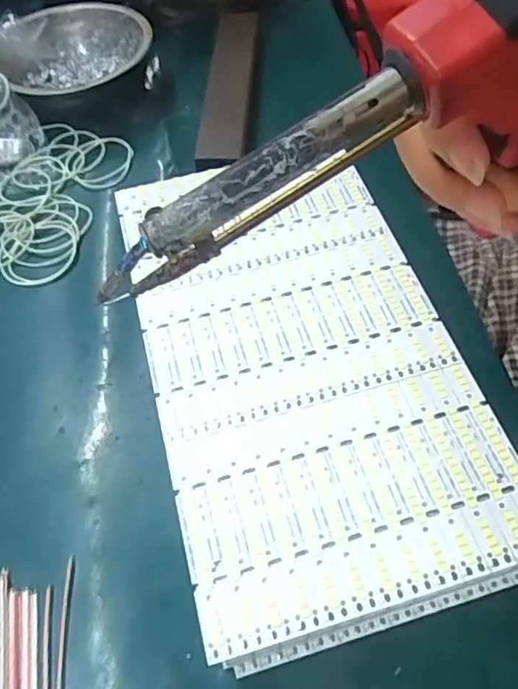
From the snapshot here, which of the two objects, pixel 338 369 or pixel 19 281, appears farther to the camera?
pixel 19 281

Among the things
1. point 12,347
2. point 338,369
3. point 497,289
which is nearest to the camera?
point 338,369

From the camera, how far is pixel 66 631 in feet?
0.831

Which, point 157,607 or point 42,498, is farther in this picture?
point 42,498

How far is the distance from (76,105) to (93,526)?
0.992ft

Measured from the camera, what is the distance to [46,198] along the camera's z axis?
39.0 cm

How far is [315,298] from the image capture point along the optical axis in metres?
0.300

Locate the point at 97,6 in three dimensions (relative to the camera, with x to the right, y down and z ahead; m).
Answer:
(-0.136, -0.284, 0.465)

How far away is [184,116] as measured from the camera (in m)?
0.436

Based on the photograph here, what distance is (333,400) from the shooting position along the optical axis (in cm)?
26.7

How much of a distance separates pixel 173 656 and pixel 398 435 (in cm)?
13.0

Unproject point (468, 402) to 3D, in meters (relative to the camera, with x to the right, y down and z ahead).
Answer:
(0.094, 0.026, 0.263)

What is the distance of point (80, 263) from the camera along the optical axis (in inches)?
14.16

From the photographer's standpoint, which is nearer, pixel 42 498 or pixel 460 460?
pixel 460 460

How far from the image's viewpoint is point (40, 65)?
45.3 cm

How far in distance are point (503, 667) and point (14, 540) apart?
0.214 m

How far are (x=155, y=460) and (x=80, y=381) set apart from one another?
0.213ft

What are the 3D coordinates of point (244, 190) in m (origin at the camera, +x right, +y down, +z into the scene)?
(-0.004, -0.043, 0.159)

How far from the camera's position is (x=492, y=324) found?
1.281 ft

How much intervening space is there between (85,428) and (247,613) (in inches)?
5.06

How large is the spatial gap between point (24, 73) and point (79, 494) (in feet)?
1.128

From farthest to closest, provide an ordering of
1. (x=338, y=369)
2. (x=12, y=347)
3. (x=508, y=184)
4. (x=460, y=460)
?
(x=12, y=347) > (x=338, y=369) > (x=460, y=460) > (x=508, y=184)

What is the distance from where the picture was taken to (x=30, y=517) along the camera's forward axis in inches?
10.94
